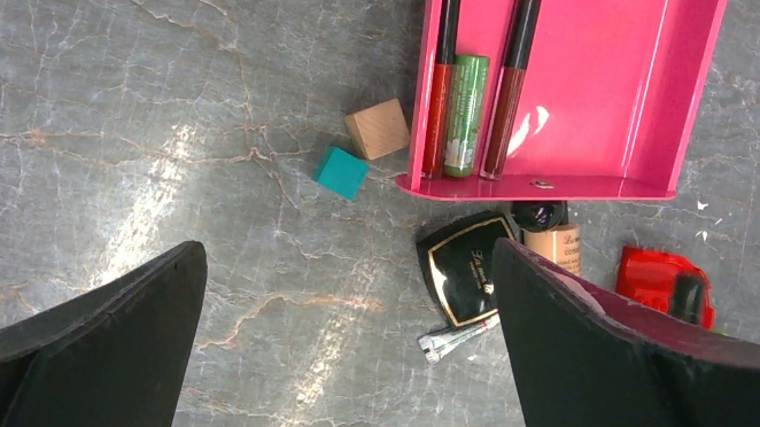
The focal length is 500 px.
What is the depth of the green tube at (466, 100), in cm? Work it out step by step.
True span ≈ 6.7 cm
Edge pixels: (456, 176), (473, 56)
Span in pixels = √((473 - 456)² + (176 - 56)²) = 121 px
Depth = focal length × true span / span in pixels = 500 × 6.7 / 121 = 27.7 cm
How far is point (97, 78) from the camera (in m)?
0.290
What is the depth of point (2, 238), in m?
0.285
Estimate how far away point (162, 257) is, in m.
0.126
